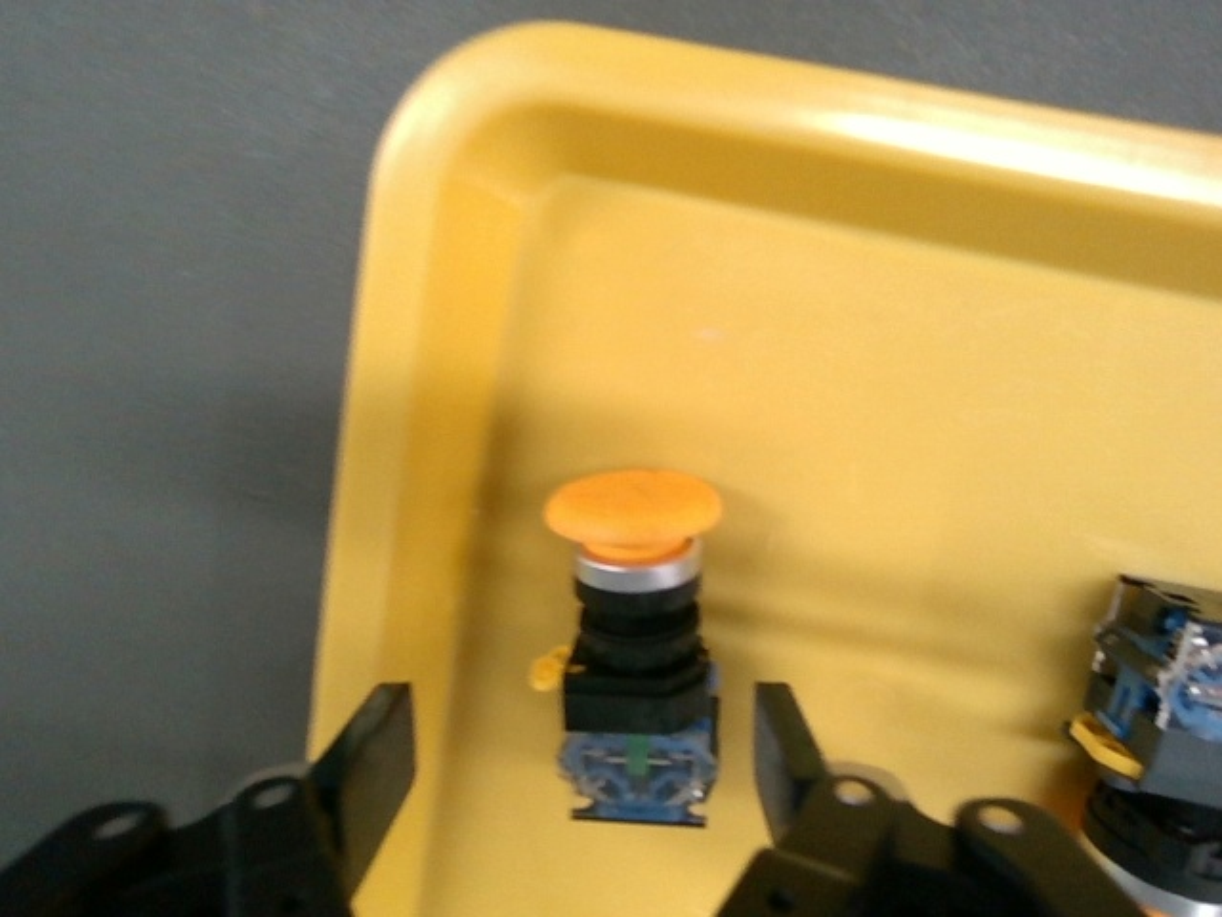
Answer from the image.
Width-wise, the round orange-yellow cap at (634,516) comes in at 4 centimeters.
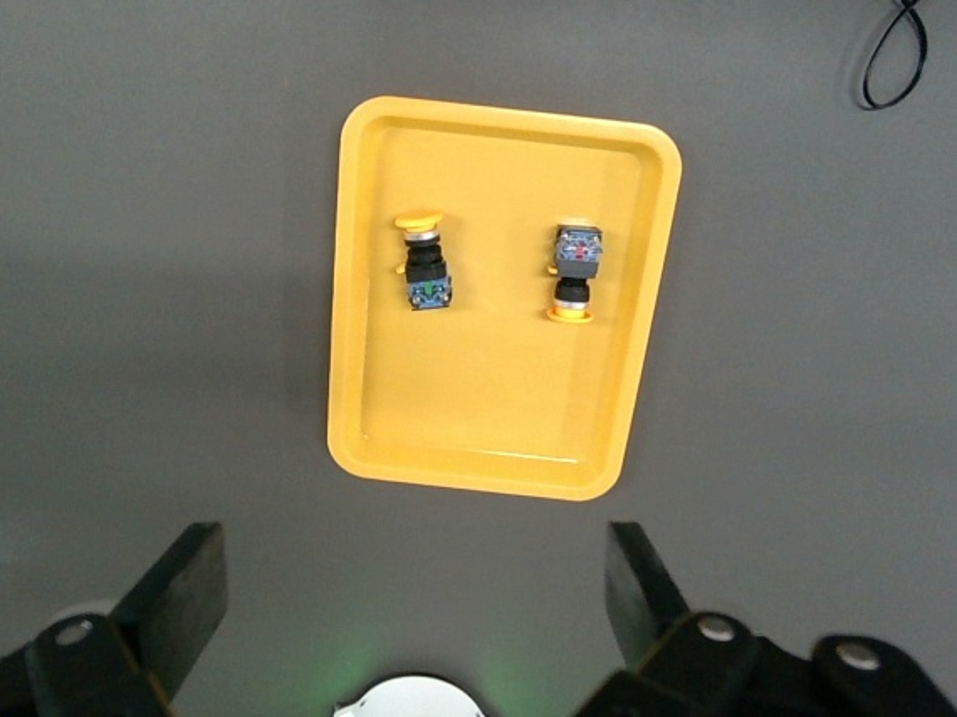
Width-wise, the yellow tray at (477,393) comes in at 26 centimeters.
